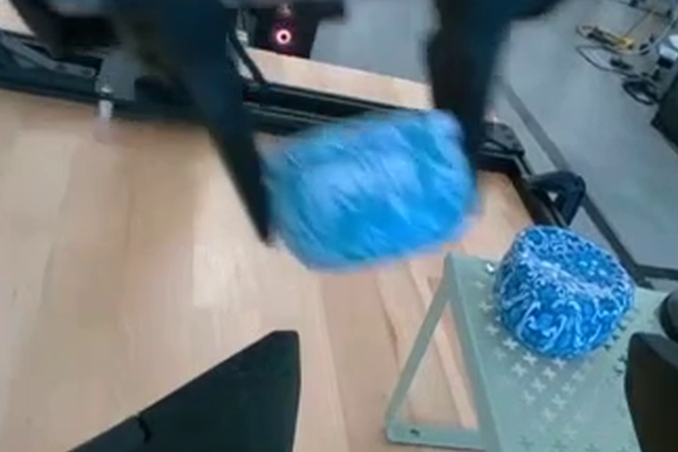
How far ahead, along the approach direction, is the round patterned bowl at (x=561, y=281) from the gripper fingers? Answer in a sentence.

Looking down the gripper's axis, the fingertips are behind the round patterned bowl at (x=561, y=281) by 18.3 cm.

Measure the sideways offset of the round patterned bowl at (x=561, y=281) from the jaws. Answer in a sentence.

Measured sideways from the fingers, the position of the round patterned bowl at (x=561, y=281) is 5.8 cm to the right.

